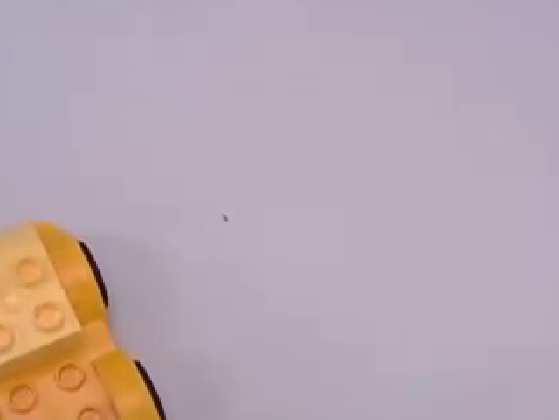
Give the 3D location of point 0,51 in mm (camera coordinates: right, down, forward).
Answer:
(-117, -66, 291)

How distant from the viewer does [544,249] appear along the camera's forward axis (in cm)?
31.8

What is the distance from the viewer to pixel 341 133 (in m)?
0.32

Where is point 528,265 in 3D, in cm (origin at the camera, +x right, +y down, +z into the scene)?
(11.5, 2.5, 31.2)

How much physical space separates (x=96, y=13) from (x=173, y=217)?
0.342 ft

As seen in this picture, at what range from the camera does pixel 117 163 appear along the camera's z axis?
28.3cm

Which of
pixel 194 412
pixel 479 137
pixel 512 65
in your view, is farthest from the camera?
pixel 512 65

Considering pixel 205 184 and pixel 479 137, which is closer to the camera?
pixel 205 184

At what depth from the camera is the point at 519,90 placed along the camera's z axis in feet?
1.17

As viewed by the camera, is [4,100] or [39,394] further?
[4,100]

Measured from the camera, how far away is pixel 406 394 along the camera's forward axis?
0.27 m

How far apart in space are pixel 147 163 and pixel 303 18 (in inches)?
4.48

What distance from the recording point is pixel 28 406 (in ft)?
0.70

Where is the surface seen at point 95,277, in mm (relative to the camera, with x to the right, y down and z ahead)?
(-64, 23, 238)

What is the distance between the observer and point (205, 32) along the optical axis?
0.32 metres

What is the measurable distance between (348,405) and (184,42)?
17.5 centimetres

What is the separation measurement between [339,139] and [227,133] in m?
0.05

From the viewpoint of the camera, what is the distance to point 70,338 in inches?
8.48

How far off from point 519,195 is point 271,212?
125 millimetres

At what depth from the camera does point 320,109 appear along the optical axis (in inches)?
12.60

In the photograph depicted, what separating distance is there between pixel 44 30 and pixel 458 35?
206 millimetres

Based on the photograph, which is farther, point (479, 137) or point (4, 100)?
point (479, 137)

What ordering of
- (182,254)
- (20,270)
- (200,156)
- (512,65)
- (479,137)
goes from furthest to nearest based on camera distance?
(512,65) → (479,137) → (200,156) → (182,254) → (20,270)
